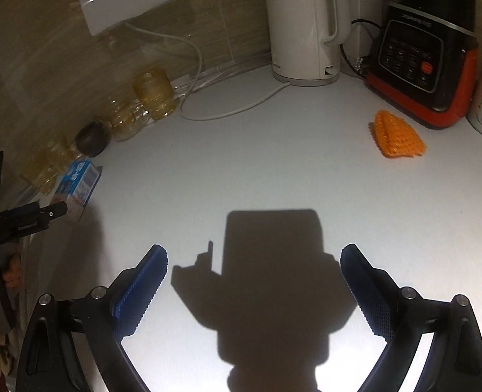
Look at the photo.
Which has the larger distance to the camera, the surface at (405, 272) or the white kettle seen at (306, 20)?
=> The white kettle seen at (306, 20).
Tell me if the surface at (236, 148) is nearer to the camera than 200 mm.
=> No.
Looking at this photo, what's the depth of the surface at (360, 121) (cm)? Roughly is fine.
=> 29 cm.
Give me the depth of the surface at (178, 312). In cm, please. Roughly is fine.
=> 19 cm.
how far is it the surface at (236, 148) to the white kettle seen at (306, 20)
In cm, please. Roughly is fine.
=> 26 cm.
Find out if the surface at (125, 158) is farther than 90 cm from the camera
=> No.
